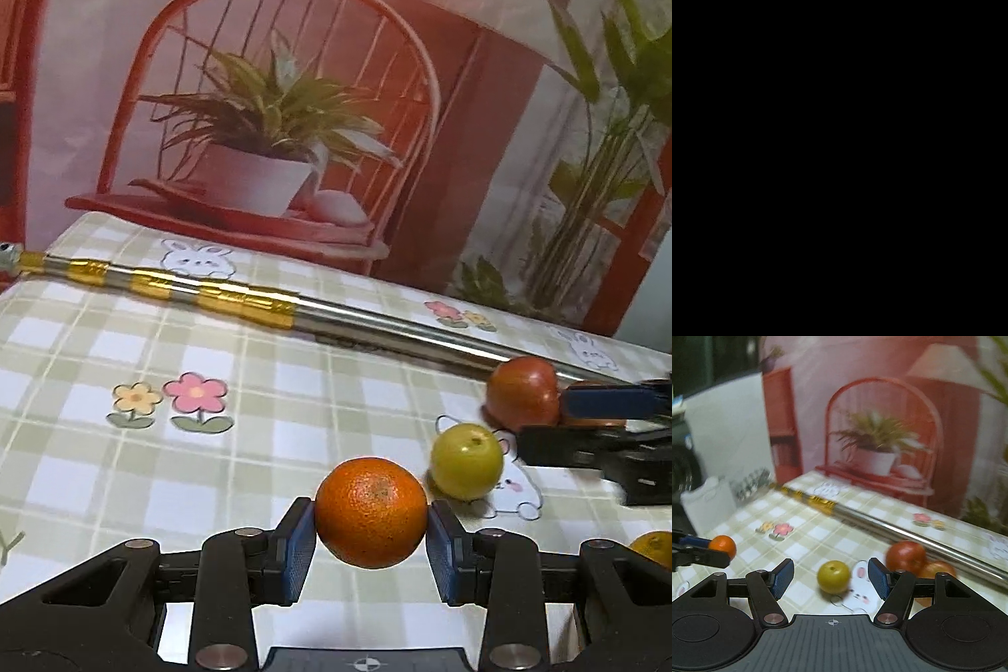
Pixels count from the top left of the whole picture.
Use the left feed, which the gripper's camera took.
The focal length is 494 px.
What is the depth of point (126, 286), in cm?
34.7
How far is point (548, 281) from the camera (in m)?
0.783
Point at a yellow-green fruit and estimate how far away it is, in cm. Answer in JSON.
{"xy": [468, 461], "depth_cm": 27.8}
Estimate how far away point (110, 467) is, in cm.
23.4
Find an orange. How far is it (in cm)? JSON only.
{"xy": [371, 510], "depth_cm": 12.9}
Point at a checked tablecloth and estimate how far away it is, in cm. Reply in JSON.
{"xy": [111, 423], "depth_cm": 25.5}
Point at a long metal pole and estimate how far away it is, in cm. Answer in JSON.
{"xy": [312, 316], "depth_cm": 37.9}
